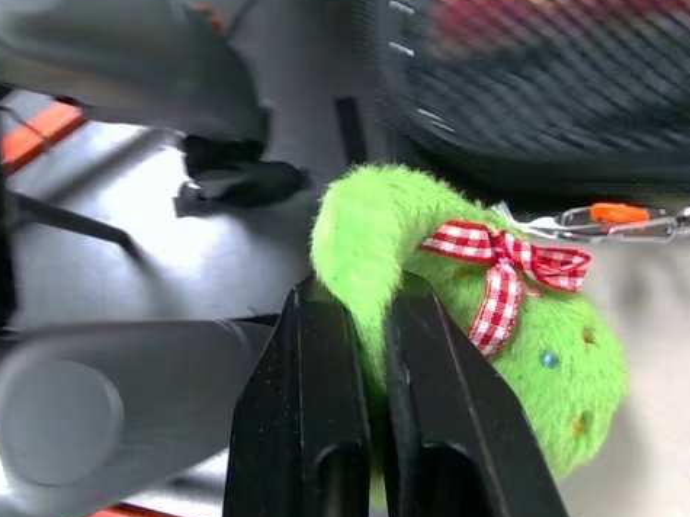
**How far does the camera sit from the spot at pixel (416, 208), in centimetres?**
10 cm.

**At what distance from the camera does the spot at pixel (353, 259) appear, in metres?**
0.09 m.

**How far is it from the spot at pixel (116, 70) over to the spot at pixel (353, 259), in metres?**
0.30 m.

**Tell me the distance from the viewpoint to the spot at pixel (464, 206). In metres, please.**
0.12 m.

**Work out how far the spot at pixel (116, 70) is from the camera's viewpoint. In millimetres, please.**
332 mm.

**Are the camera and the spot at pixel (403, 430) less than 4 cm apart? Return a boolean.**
False

